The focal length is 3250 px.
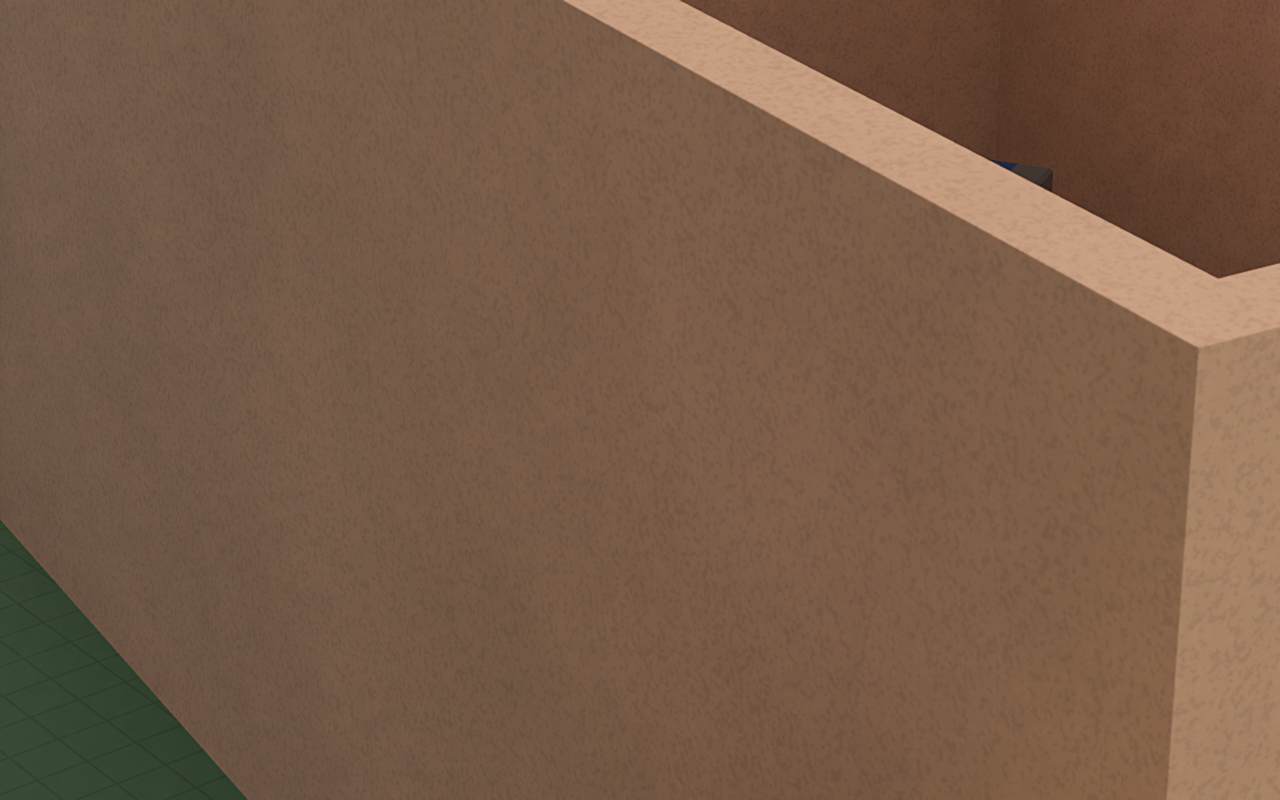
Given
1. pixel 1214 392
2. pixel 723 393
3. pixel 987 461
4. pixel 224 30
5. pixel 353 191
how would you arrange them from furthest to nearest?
1. pixel 224 30
2. pixel 353 191
3. pixel 723 393
4. pixel 987 461
5. pixel 1214 392

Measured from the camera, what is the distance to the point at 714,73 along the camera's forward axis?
1.166 ft

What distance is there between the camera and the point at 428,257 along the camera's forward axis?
429mm

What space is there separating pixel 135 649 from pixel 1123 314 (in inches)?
12.44

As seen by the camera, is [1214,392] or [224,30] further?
[224,30]

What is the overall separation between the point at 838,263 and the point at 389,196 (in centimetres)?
11.3

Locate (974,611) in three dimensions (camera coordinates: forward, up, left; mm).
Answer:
(329, -21, -34)

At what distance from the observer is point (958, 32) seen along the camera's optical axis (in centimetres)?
73.3

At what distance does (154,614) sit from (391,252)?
0.479 feet

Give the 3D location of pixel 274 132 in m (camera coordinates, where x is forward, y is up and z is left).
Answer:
(0.467, 0.038, 0.052)

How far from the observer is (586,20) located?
0.375 meters

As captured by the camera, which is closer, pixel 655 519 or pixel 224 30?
pixel 655 519

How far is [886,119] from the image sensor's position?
342 millimetres

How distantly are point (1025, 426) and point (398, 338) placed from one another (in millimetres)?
148

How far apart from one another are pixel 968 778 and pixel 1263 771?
0.119ft

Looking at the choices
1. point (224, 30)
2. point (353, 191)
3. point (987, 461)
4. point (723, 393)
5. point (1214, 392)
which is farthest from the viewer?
point (224, 30)

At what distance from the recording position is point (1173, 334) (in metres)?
0.290

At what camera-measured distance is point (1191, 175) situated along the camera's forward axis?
0.689 metres

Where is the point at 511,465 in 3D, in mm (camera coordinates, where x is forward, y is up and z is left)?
(420, -8, 17)

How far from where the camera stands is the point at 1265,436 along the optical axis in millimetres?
295

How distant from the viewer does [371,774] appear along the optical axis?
488mm

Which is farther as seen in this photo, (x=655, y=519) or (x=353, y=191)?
(x=353, y=191)

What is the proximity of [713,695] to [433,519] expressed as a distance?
0.075 m
